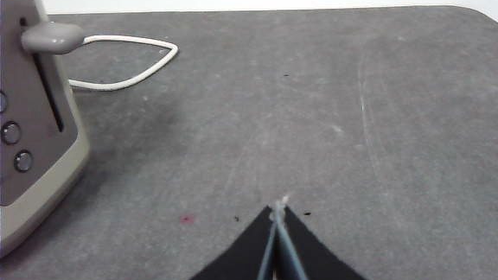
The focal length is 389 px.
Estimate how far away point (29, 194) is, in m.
0.245
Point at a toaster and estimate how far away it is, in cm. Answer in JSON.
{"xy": [30, 140], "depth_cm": 24.3}
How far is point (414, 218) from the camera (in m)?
0.285
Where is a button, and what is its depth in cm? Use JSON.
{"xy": [10, 133], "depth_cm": 22.7}
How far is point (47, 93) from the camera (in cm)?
25.5
